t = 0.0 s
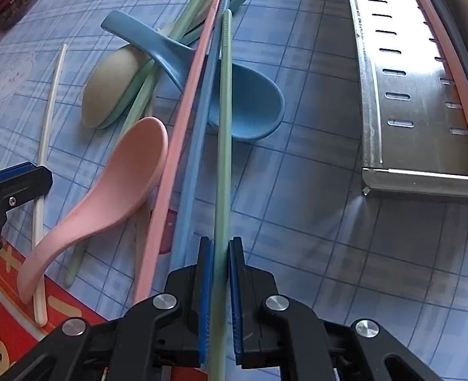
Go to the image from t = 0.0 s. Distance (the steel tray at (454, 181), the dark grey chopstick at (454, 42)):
12 cm
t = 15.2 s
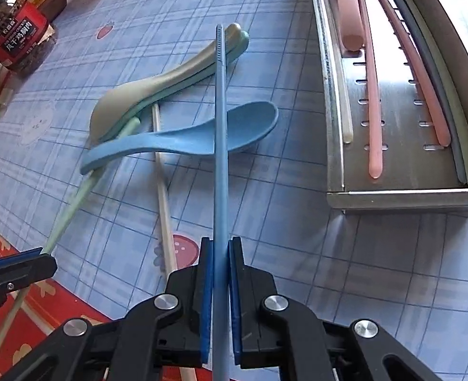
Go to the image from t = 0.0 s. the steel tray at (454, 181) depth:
8 cm
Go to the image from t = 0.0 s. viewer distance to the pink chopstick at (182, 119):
13 cm
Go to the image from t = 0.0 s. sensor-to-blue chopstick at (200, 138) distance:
13 cm
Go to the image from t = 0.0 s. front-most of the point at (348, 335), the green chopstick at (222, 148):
The point at (348, 335)
